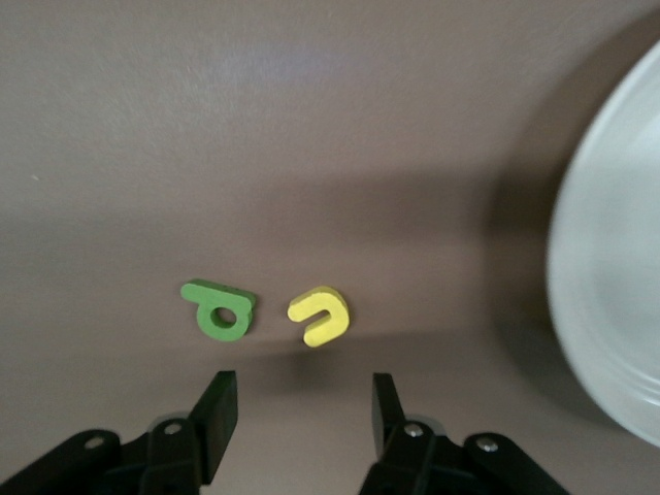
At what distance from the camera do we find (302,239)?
17.7 cm

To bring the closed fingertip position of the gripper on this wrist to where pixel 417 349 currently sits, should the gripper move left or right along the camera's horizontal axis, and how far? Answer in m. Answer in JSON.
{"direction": "right", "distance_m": 0.051}

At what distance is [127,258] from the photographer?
0.18 m

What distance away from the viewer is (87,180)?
6.84 inches

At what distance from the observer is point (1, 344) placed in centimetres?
19.5

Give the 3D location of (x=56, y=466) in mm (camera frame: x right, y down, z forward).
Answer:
(-69, 54, 98)

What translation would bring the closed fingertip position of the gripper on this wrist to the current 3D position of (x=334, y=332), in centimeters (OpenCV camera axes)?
(1.2, -2.2, 1.5)

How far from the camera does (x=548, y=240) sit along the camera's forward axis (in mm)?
172

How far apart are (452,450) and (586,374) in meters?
0.08

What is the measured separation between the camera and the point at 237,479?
0.688 ft

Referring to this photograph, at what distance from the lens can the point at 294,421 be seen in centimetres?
20.0

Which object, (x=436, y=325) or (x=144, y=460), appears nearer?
(x=144, y=460)

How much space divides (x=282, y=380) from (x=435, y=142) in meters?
0.13

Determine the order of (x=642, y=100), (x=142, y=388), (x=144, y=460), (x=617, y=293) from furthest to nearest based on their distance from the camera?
(x=142, y=388)
(x=617, y=293)
(x=642, y=100)
(x=144, y=460)

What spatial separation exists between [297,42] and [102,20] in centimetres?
7.9

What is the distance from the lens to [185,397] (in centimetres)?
19.9

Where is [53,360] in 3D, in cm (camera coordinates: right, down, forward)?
(-13.9, 5.5, 19.6)

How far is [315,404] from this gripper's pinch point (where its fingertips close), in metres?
0.04

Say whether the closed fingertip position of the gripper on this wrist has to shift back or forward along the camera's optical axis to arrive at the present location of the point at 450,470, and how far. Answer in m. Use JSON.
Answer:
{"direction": "back", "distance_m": 0.060}

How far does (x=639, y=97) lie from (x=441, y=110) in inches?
2.72

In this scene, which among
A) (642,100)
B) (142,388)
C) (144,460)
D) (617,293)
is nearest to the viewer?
(144,460)

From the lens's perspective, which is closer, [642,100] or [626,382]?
[642,100]

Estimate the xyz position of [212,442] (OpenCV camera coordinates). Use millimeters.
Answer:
(-38, 62, 127)

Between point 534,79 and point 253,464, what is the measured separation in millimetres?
223

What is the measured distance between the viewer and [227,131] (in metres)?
0.17

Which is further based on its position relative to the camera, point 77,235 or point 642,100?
point 77,235

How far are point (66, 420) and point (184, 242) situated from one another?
11.9cm
